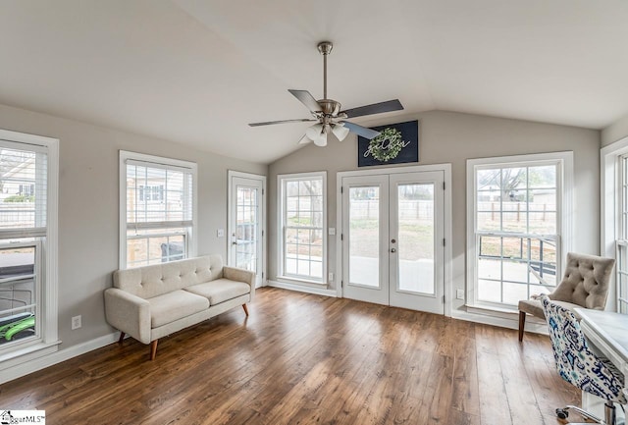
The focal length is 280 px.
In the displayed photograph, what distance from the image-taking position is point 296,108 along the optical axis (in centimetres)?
362

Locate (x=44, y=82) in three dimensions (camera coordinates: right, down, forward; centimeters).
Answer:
(-216, -104, 227)

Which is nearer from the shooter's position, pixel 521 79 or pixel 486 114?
pixel 521 79

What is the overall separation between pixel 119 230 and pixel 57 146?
39.2 inches

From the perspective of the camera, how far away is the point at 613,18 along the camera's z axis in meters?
1.48

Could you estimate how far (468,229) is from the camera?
376 cm

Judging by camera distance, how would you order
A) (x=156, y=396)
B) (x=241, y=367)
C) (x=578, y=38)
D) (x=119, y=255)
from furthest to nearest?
(x=119, y=255) > (x=241, y=367) > (x=156, y=396) > (x=578, y=38)

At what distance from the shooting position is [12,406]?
2084 mm

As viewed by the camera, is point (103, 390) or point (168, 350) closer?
point (103, 390)

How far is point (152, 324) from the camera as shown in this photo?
2.75 m

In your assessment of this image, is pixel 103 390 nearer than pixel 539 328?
Yes

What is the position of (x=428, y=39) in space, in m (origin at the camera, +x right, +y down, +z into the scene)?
(0.86, -1.31, 2.14)

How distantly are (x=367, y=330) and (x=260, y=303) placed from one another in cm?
177

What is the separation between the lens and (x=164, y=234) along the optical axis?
3719 mm

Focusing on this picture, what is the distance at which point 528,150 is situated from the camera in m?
3.41

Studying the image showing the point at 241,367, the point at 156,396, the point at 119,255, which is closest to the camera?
the point at 156,396

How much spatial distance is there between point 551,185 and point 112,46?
15.2 feet

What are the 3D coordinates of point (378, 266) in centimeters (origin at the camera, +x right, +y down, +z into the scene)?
(100, 84, 441)

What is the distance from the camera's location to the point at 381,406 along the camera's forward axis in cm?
211

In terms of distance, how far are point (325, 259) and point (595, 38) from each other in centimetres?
397

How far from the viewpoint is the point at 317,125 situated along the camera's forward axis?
90.1 inches

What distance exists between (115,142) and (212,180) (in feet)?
4.54

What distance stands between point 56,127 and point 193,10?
1840 millimetres
